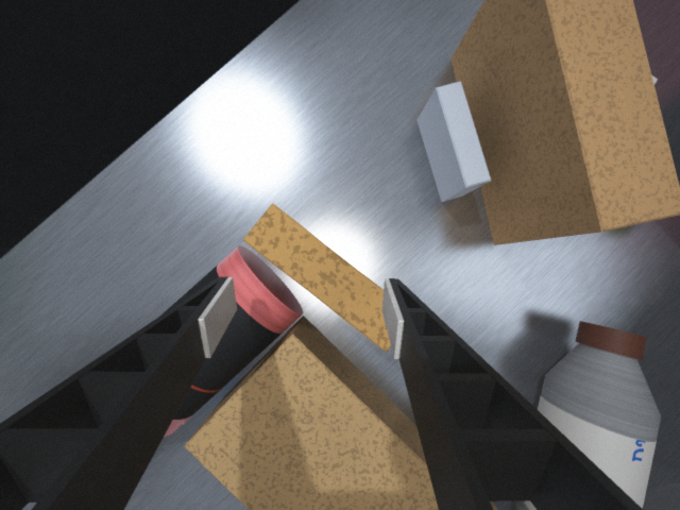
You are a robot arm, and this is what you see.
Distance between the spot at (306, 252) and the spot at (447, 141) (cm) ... 10 centimeters
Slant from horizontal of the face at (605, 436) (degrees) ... 30°
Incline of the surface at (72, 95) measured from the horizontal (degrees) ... 90°
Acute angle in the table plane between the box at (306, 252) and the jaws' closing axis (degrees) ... 37°
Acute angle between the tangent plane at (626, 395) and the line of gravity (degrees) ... 59°
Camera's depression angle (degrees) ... 87°
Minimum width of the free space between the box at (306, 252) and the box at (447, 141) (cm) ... 7 centimeters
